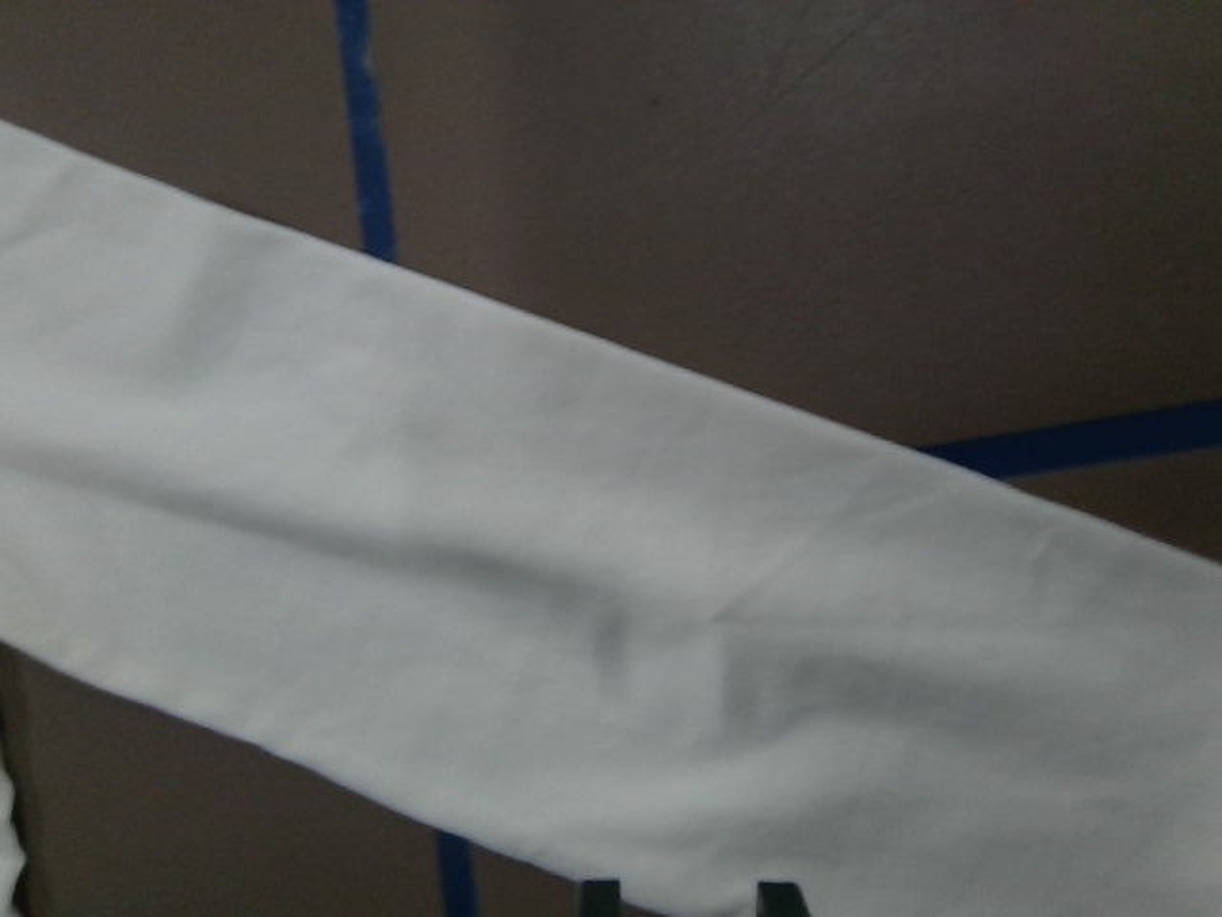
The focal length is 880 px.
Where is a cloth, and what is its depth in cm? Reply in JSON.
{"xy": [600, 610], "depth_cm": 22.6}
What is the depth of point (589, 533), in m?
0.23
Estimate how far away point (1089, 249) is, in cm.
19.7
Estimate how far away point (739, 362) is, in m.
0.22
